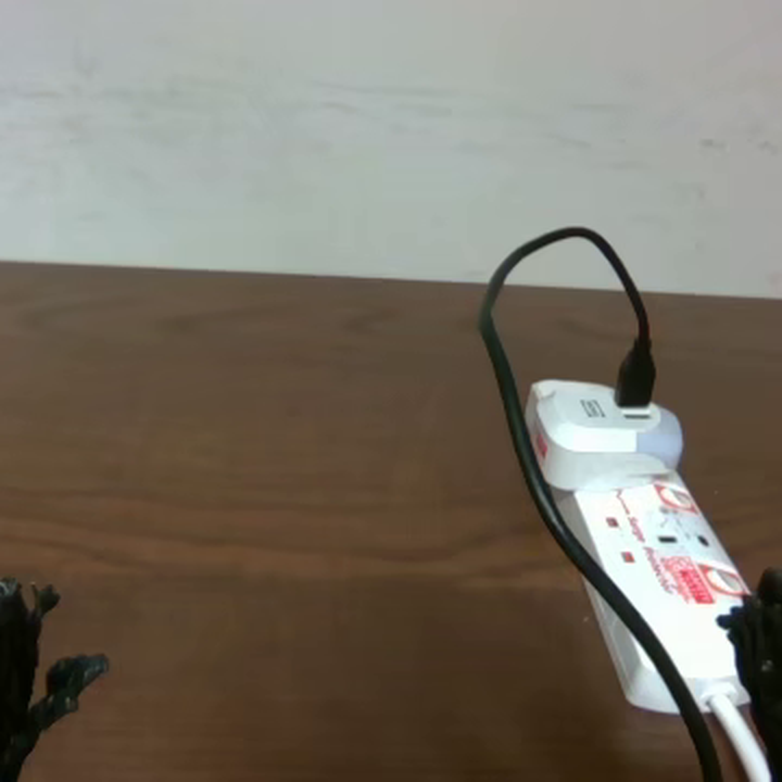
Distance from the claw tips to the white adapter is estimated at 10.3 inches.
